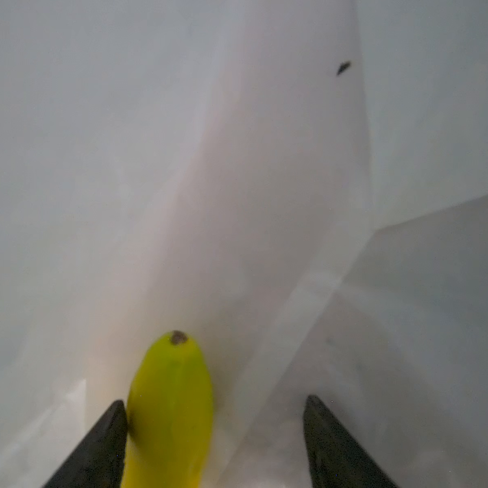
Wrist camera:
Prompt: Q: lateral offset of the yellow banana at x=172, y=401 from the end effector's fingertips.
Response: 1.2 centimeters left.

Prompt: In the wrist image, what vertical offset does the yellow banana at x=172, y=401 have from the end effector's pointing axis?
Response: 0.9 centimeters up.

